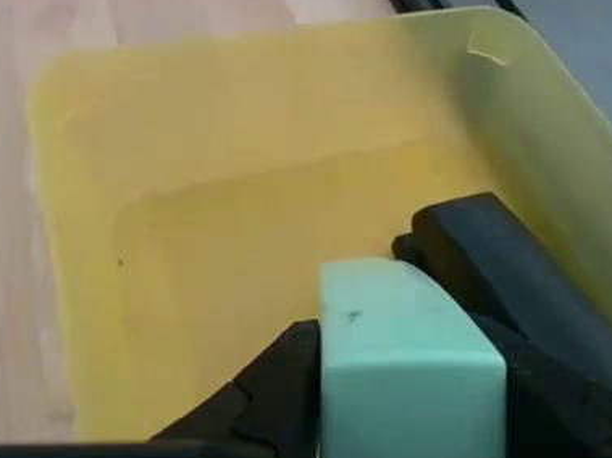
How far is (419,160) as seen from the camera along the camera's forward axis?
0.25m

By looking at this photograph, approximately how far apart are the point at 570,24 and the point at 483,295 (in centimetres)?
198.5

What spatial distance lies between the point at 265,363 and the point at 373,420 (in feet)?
0.06

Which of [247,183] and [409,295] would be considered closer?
[409,295]

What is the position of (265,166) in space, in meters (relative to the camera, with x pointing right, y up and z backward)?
(-0.017, 0.027, -0.230)

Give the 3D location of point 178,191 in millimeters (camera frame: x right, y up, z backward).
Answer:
(-53, 16, -225)

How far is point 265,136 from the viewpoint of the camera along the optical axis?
0.717 ft

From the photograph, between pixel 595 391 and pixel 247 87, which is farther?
pixel 247 87

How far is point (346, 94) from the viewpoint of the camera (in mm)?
217

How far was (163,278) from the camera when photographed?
0.21m

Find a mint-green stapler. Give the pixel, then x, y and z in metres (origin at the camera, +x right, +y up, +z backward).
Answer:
[402, 387], at (0.014, -0.022, -0.072)

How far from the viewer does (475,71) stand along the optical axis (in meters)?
0.22

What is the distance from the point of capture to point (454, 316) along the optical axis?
3.57 inches

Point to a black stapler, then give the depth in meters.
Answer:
(532,316), 0.163 meters

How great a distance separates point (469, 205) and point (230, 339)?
0.10 metres

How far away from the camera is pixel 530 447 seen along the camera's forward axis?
70mm

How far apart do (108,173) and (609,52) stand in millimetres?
1975

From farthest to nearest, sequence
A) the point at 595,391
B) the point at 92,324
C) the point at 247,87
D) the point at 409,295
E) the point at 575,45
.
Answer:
the point at 575,45
the point at 247,87
the point at 92,324
the point at 409,295
the point at 595,391

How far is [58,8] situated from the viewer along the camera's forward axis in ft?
0.95
